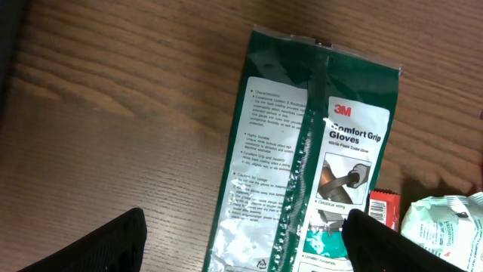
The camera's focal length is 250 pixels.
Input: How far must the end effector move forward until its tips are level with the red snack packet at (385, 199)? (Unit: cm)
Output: 10 cm.
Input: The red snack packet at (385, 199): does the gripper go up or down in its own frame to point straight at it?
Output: Down.
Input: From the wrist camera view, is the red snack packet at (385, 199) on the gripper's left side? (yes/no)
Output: No.
